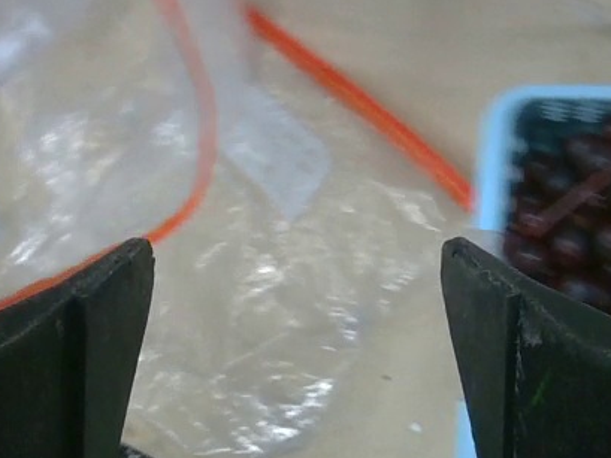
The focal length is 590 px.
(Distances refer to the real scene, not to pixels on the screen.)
Please determine how far apart the point at (199, 8) and the point at (474, 349) are. Tell me briefly.

34.9 cm

Please determine how far apart the point at (73, 170) and the point at (265, 148) are. Tell me briefly.

16.8 cm

Please determine how far apart the point at (423, 299) and the point at (571, 73) are. Tell me briefly.

15.4 cm

Give me the depth of the point at (423, 299). Answer in a sentence.

The camera is 36.0 cm from the point at (423, 299).

From where this photo was taken, how far away is the point at (73, 170)? Tell me briefly.

About 45.7 cm from the camera.

What's the camera depth reading for the point at (571, 73)? Tell me briefly.

Maybe 31.8 cm.

